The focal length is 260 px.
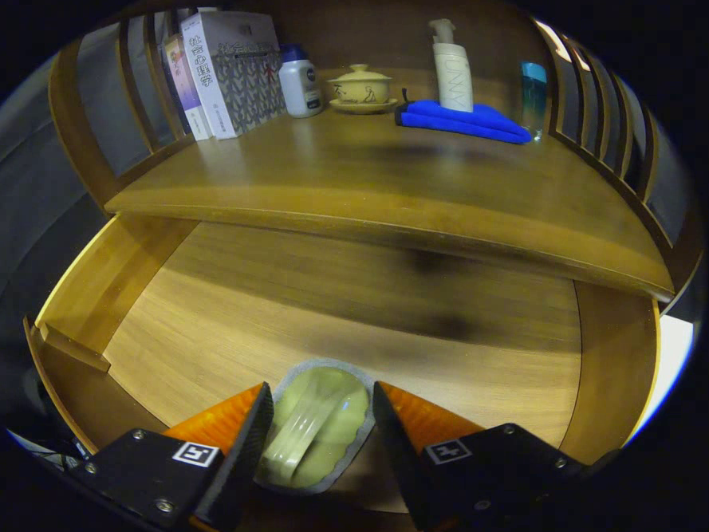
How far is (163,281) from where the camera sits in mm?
245

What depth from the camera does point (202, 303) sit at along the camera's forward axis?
22.3 cm

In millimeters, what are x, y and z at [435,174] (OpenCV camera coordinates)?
(53, -68, 154)

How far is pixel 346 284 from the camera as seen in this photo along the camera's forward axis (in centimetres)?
23.0

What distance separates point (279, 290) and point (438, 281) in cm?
14.4

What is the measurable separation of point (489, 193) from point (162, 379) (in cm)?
30.3

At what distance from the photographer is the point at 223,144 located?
0.807ft

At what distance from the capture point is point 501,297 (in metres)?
0.214

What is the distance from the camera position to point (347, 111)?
0.275 metres

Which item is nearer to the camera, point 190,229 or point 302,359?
point 302,359

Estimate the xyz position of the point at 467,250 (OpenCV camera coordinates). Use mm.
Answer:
(54, -9, 115)

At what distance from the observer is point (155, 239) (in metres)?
0.251

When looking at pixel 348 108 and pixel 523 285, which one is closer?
pixel 523 285

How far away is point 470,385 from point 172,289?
307 millimetres

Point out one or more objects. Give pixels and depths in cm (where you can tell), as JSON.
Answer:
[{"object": "small sealed pack", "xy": [317, 426]}, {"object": "small blue bottle", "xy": [533, 91]}, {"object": "white bottle", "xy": [299, 81], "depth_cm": 24.0}, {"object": "pump bottle", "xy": [452, 71]}, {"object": "folded blue cloth", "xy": [460, 121], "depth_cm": 21.5}, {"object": "desk", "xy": [376, 187], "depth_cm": 14.4}]

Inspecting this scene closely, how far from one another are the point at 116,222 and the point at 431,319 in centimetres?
33.5

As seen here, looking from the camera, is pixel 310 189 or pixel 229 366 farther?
pixel 229 366

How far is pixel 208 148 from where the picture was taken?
0.246 meters
